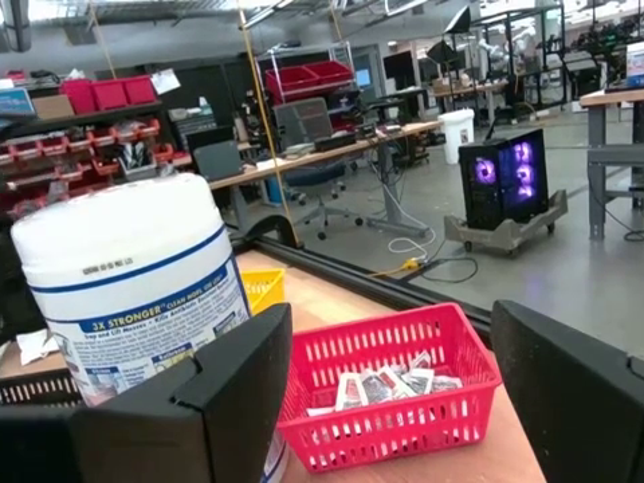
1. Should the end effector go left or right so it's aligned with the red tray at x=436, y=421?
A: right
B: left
A
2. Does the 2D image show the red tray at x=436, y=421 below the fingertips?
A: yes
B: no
A
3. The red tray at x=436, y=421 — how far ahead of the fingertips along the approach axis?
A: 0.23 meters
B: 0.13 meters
B
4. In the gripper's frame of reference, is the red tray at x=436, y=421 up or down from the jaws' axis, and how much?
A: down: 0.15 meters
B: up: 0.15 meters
A
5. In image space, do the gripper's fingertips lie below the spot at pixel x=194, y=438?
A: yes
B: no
B
